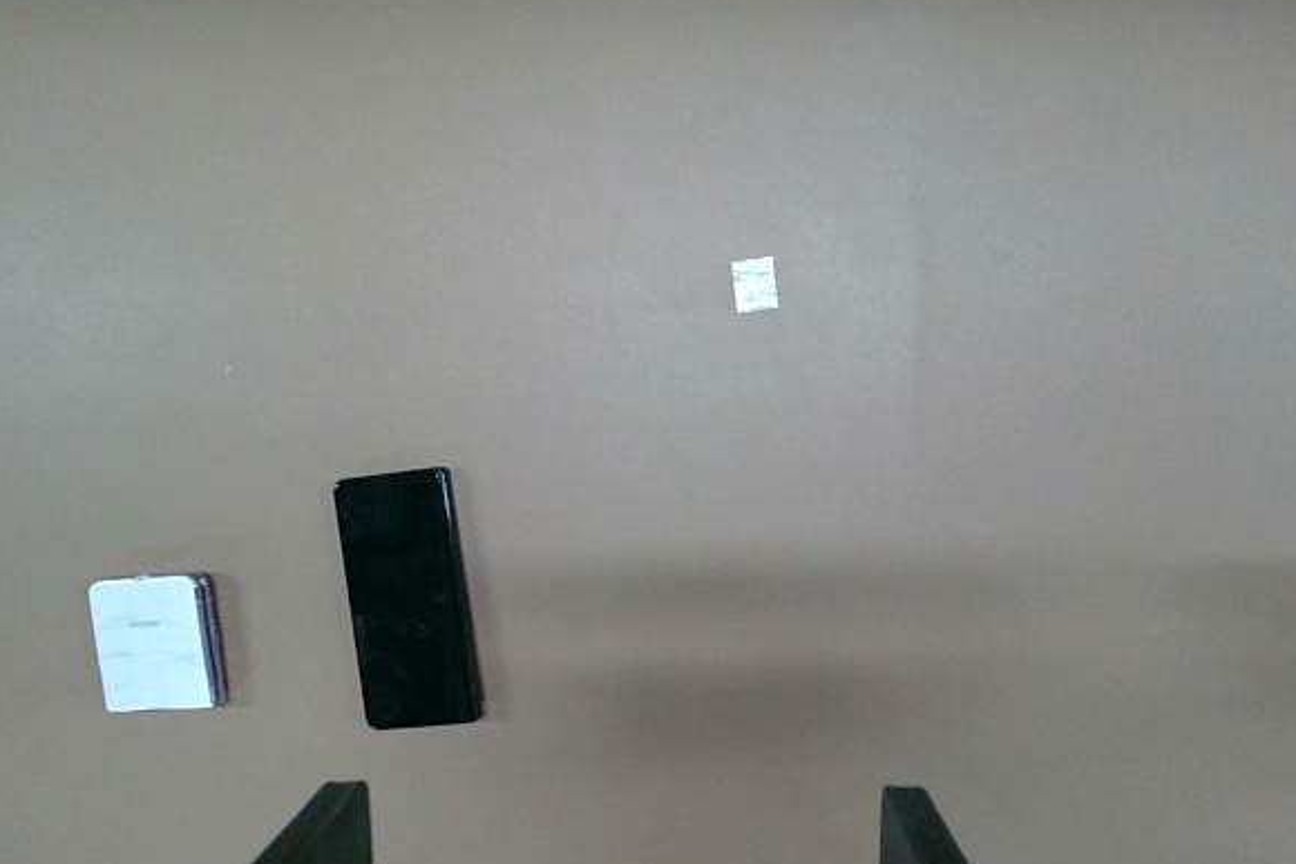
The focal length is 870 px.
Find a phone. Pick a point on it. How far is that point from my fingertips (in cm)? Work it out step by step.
Where the fingertips would meet: at (627, 805), depth ≈ 16.4 cm
Phone: at (410, 601), depth ≈ 52.9 cm
Ahead = object depth − fingertip depth = 52.9 − 16.4 = 36.5 cm
Right of the fingertips ≈ -15.6 cm
Down from the fingertips ≈ 1.3 cm
Distance = √(ahead² + right² + down²) = √(36.5² + (-15.6)² + 1.3²) = 39.7 cm
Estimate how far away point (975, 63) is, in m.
0.48
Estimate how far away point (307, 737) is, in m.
0.55
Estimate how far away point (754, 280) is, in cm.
50.1
